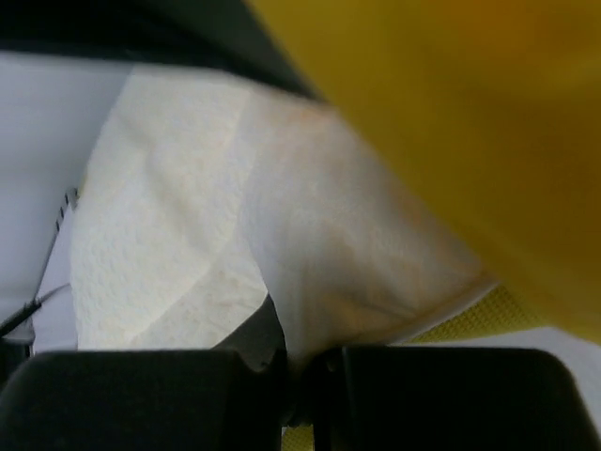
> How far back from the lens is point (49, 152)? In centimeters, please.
Approx. 59.3cm
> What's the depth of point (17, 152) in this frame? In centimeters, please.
Approx. 56.8cm
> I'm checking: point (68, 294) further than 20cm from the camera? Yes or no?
Yes
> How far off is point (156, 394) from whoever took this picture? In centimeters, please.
Approx. 3.1cm
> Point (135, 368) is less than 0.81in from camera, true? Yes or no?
No
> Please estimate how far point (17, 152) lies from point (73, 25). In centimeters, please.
Approx. 64.7cm
